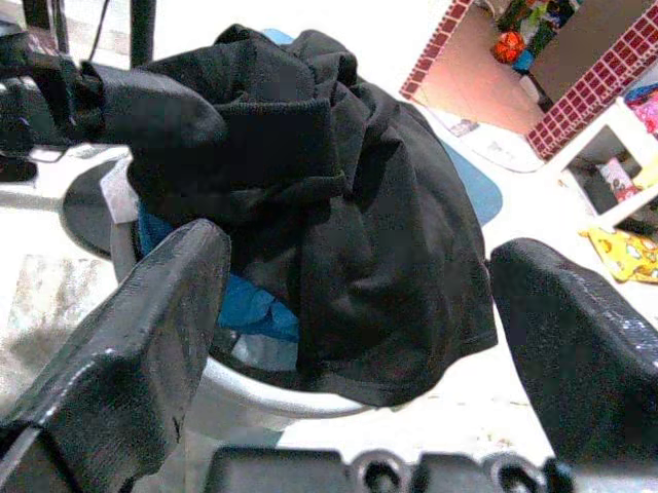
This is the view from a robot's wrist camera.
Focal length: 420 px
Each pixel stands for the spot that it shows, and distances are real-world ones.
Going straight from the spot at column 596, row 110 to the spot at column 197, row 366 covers 2.185 metres.
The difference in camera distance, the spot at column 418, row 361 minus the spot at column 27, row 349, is -0.432 metres.
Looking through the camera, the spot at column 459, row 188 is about 0.396 metres away.
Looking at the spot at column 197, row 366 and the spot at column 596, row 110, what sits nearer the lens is the spot at column 197, row 366.
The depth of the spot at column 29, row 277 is 0.836 metres.
